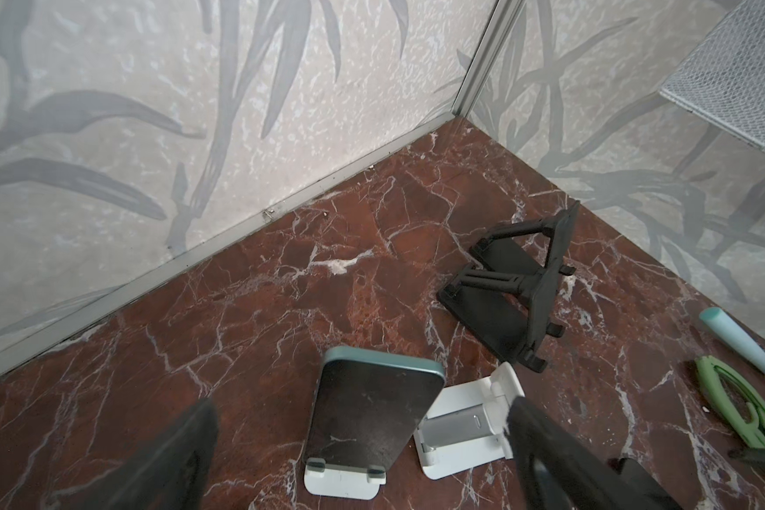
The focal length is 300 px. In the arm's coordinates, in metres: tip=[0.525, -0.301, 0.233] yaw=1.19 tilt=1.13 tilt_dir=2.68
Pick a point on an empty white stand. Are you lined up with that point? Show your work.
Empty white stand: at (458, 434)
Where the gripper would land if lowered straight down: (328, 453)
Gap right in the picture ≈ 0.109 m
Gap up in the picture ≈ 0.015 m
Picture right, in the arm's axes = (cos(yaw), sin(yaw)) = (cos(1.19), sin(1.19)) = (0.372, 0.928)
Picture up, in the arm's axes = (-sin(yaw), cos(yaw)) = (-0.928, 0.372)
Move = gap right × picture right + gap up × picture up = 0.109 × (0.372, 0.928) + 0.015 × (-0.928, 0.372) = (0.027, 0.107) m
Target = tip + move = (0.525, -0.301) + (0.027, 0.107) = (0.552, -0.194) m
Length of the move = √(0.027² + 0.107²) = 0.110 m
Lined up (within 0.02 m)? 0.110 ≥ 0.02, so no
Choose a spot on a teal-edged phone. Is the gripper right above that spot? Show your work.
Teal-edged phone: at (368, 434)
Where the gripper would land if lowered straight down: (328, 453)
Gap right in the picture ≈ 0.025 m
Gap up in the picture ≈ 0.009 m
Picture right, in the arm's axes = (cos(yaw), sin(yaw)) = (cos(1.19), sin(1.19)) = (0.372, 0.928)
Picture up, in the arm's axes = (-sin(yaw), cos(yaw)) = (-0.928, 0.372)
Move = gap right × picture right + gap up × picture up = 0.025 × (0.372, 0.928) + 0.009 × (-0.928, 0.372) = (0.001, 0.027) m
Target = tip + move = (0.525, -0.301) + (0.001, 0.027) = (0.526, -0.274) m
Length of the move = √(0.001² + 0.027²) = 0.027 m
Lined up (within 0.02 m)? 0.027 ≥ 0.02, so no
